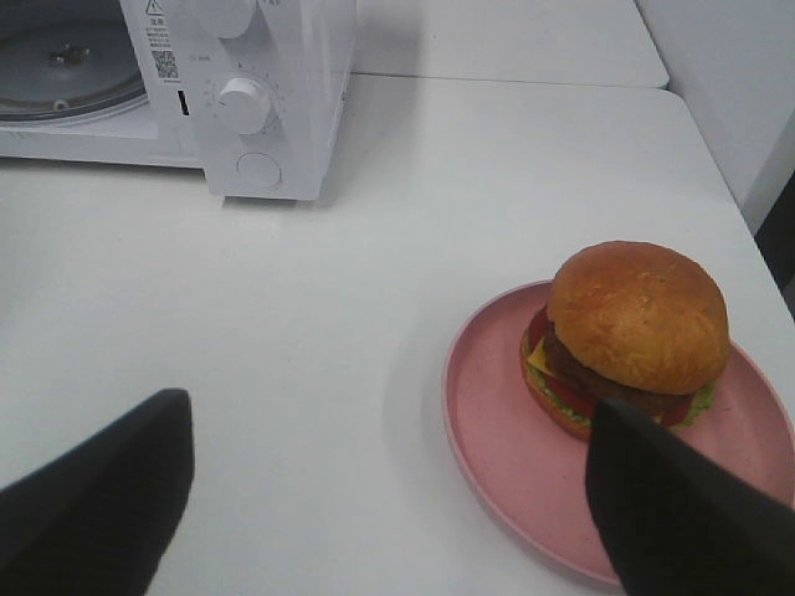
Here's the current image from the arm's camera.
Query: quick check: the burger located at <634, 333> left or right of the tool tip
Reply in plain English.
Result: In the photo, the burger located at <634, 333> is found to the right of the gripper.
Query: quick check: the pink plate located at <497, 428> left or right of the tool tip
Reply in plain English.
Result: In the photo, the pink plate located at <497, 428> is found to the right of the gripper.
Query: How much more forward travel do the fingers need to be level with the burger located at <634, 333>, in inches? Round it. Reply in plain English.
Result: The gripper's remaining advance to be level with the burger located at <634, 333> is 7 in.
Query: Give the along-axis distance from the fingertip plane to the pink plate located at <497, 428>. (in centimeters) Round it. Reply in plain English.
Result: Along the gripper's pointing direction, the pink plate located at <497, 428> lies ahead of the fingertips by 22 cm.
